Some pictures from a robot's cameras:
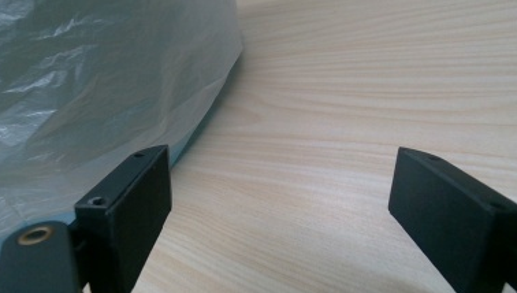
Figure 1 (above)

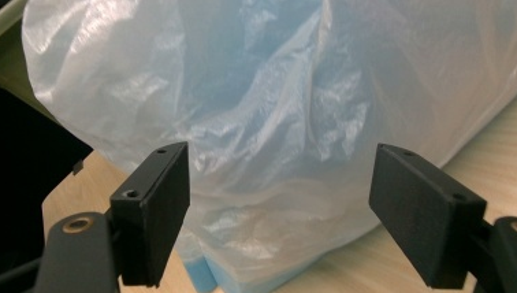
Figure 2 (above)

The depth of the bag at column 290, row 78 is 4.4 inches.
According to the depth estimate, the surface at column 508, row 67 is 5.8 inches from the camera.
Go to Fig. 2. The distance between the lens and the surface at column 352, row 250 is 6.8 inches.
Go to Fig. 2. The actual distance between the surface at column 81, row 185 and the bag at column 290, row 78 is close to 19.1 inches.
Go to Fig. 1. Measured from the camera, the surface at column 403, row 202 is 3.6 inches away.
